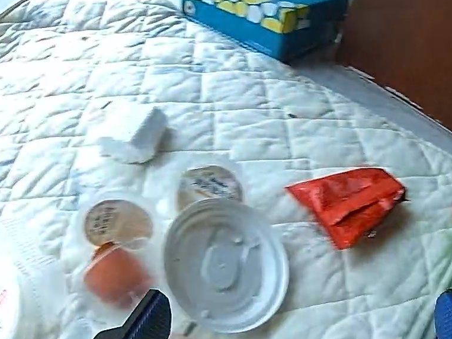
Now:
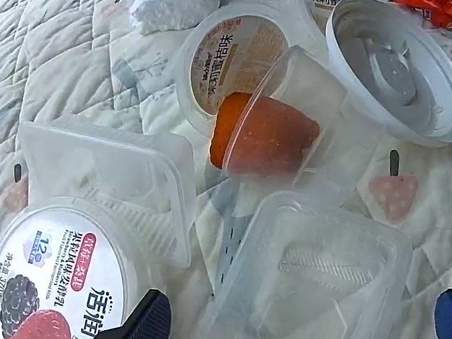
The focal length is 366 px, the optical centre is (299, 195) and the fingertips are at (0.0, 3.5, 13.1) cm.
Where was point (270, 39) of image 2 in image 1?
[143, 216]
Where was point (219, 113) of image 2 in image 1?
[97, 250]
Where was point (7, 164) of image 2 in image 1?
out of view
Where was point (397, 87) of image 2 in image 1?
[214, 278]
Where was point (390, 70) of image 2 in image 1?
[218, 263]
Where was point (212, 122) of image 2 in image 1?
[93, 254]
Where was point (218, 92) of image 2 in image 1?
[107, 233]
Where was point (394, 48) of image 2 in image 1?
[244, 241]
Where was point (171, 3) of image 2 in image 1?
[117, 143]
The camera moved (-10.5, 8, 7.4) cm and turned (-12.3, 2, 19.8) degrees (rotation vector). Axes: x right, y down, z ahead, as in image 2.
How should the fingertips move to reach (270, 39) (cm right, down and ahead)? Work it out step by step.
In image 1: (143, 216)
Lens distortion: too large to triangulate
Depth ≈ 16.6 cm
Right of the camera ≈ -1.4 cm
Down from the camera ≈ -7.6 cm
From the fingertips = (right, down, depth) - fingertips = (-1.4, -7.6, 16.6) - (0.0, 3.5, 13.1) = (-1.4, -11.1, 3.5) cm
If I closed now, would that point be between the fingertips? no
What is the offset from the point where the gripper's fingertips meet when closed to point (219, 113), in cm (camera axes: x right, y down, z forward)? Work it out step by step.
In image 1: (97, 250)
Lens distortion: too large to triangulate
Depth ≈ 16.4 cm
Right of the camera ≈ -3.7 cm
Down from the camera ≈ -3.8 cm
From the fingertips = (right, down, depth) - fingertips = (-3.7, -3.8, 16.4) - (0.0, 3.5, 13.1) = (-3.7, -7.3, 3.3) cm
If I closed now, would that point be between the fingertips? no
